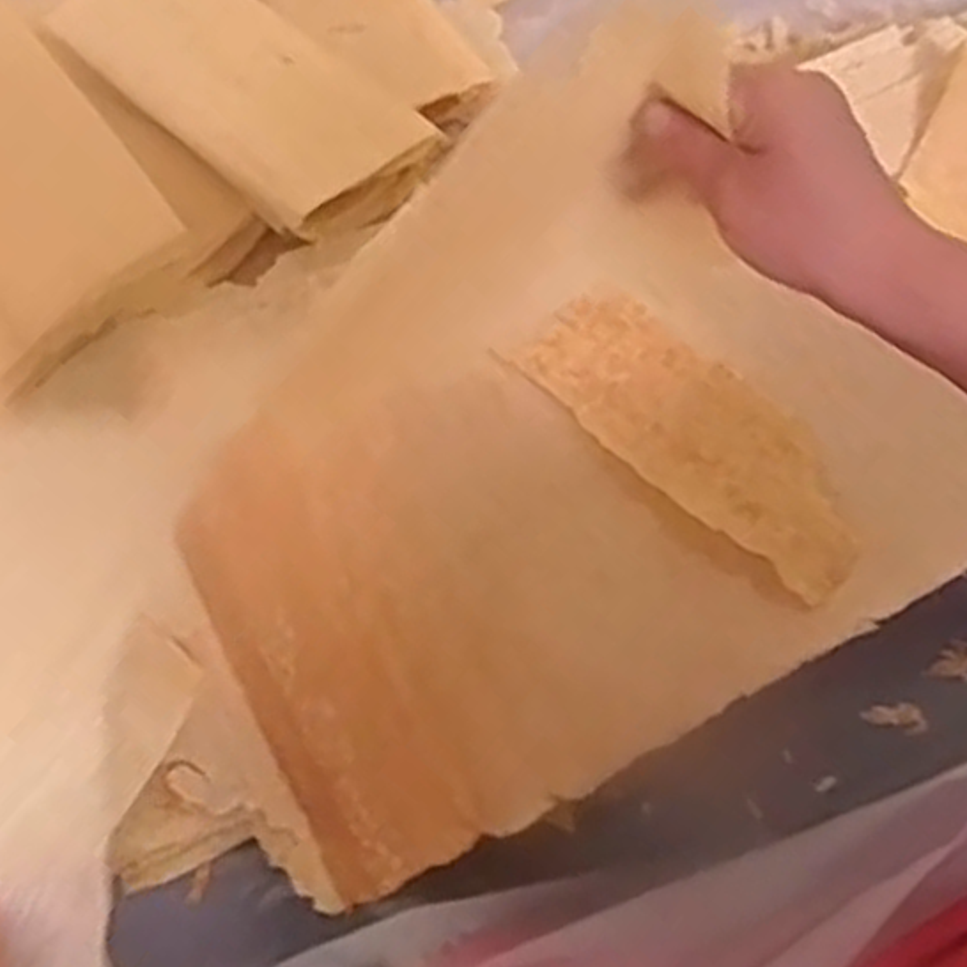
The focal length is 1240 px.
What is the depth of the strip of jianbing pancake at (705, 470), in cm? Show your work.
Opposite edges: (551, 318), (856, 561)
Real size ≈ 20.1 cm
Size in the image = √((856 - 551)² + (561 - 318)²) = 390 px
Distance from the camera = focal length · real size / size in the image = 1240 · 20.1 / 390 = 63.9 cm
